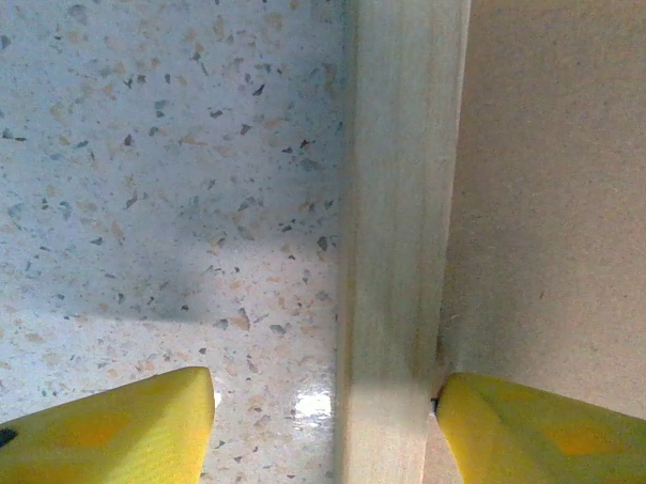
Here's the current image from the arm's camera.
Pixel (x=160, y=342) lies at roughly 0.109 meters from the camera.
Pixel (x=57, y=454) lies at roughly 0.059 meters from the camera.
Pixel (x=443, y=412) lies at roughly 0.099 meters from the camera.
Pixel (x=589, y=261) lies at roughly 0.103 meters from the camera.
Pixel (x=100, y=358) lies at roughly 0.110 meters from the camera.
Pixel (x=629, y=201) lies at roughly 0.098 meters from the camera.
